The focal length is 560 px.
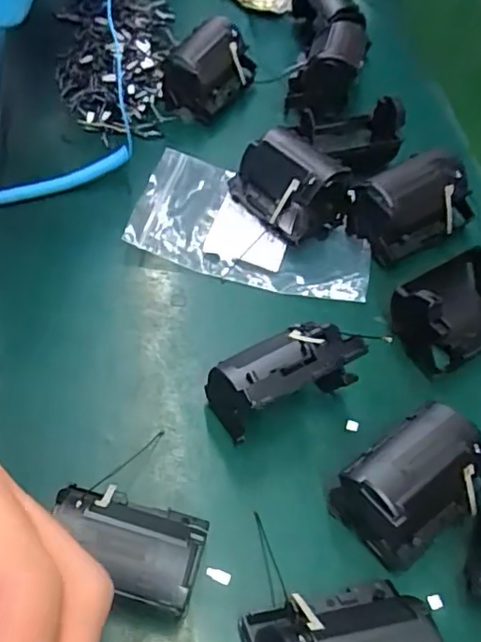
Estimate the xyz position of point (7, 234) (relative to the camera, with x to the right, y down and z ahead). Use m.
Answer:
(-0.156, -0.056, 0.375)

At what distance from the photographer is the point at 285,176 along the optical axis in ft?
1.262

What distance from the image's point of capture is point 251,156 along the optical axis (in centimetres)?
39.8

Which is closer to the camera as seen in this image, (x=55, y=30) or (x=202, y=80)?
(x=202, y=80)

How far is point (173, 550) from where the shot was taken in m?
0.211

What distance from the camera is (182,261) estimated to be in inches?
14.48

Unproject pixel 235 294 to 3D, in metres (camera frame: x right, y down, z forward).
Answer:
(-0.005, -0.014, 0.360)

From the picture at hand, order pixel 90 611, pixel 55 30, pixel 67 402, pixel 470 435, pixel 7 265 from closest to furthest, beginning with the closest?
1. pixel 90 611
2. pixel 470 435
3. pixel 67 402
4. pixel 7 265
5. pixel 55 30

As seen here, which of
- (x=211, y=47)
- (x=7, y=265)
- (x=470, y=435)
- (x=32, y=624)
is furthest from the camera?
(x=211, y=47)

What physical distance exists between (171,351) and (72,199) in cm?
14.6

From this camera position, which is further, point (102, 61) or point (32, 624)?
point (102, 61)

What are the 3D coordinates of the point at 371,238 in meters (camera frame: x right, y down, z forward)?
(0.080, -0.048, 0.389)

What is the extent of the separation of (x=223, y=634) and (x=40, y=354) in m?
0.184

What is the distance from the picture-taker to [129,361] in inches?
12.45

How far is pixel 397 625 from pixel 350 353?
127 millimetres

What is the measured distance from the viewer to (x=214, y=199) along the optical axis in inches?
16.21

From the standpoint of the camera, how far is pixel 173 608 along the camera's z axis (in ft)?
0.663

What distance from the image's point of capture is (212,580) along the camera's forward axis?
242 millimetres

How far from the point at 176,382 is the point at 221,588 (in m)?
0.116

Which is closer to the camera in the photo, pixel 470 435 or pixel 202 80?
pixel 470 435

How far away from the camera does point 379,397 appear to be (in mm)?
325

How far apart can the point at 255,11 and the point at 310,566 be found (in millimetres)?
505

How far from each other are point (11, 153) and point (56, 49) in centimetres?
12.2
